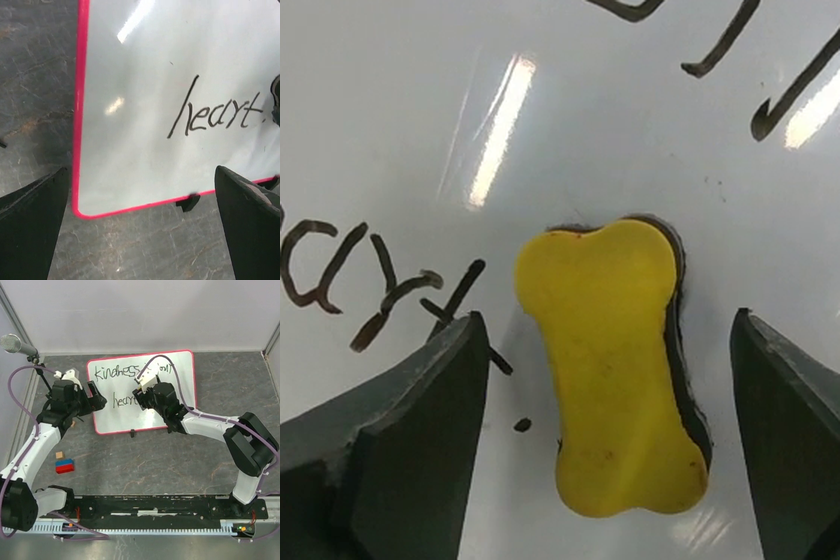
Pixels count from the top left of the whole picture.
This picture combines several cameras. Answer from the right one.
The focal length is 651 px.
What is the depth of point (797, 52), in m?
0.144
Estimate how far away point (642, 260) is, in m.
0.142
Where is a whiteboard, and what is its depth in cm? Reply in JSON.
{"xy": [359, 60], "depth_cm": 15.8}
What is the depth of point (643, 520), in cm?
17.7
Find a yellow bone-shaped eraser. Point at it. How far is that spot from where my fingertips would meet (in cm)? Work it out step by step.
Where the fingertips would meet: pixel (609, 329), depth ≈ 15.0 cm
Yellow bone-shaped eraser: pixel (614, 374), depth ≈ 14.8 cm
Ahead = object depth − fingertip depth = 14.8 − 15.0 = -0.2 cm
Right of the fingertips ≈ 0.1 cm
Down from the fingertips ≈ 1.0 cm
Straight-line distance = √(ahead² + right² + down²) = √((-0.2)² + 0.1² + 1.0²) = 1.0 cm
